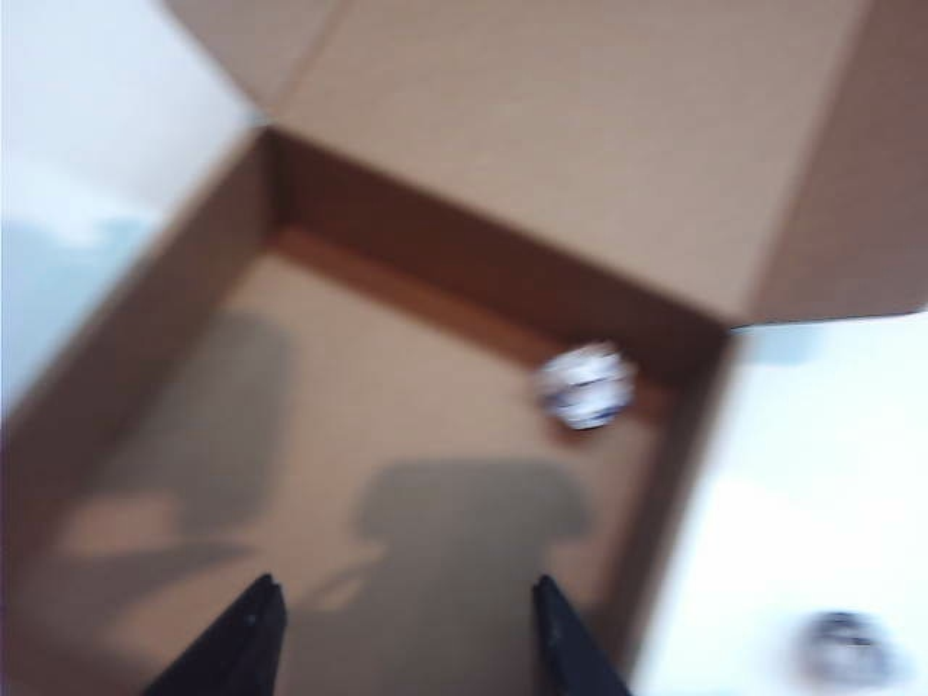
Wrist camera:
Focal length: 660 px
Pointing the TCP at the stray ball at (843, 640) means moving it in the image down.
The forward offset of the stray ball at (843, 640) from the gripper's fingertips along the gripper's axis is 9.0 cm.
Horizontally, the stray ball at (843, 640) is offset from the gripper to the right.
